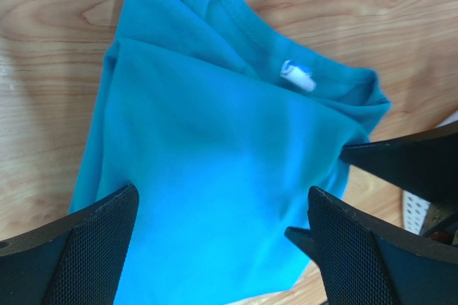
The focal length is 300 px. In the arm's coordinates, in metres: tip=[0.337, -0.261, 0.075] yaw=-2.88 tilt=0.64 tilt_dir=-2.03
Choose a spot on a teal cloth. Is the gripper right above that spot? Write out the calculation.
Teal cloth: pixel (222, 140)
Going straight down, the gripper lands at: (194, 162)
Error right in the picture ~ 0.019 m
Error up in the picture ~ 0.012 m
Picture right, in the arm's axes = (cos(yaw), sin(yaw)) = (cos(-2.88), sin(-2.88)) = (-0.966, -0.259)
Picture up, in the arm's axes = (-sin(yaw), cos(yaw)) = (0.259, -0.966)
Move = error right * picture right + error up * picture up = 0.019 * (-0.966, -0.259) + 0.012 * (0.259, -0.966) = (-0.015, -0.017) m
Target = tip + move = (0.337, -0.261) + (-0.015, -0.017) = (0.322, -0.278) m
Distance to move = sqrt((-0.015)**2 + (-0.017)**2) = 0.023 m
Lined up (within 0.02 m)? 0.023 >= 0.02, so no
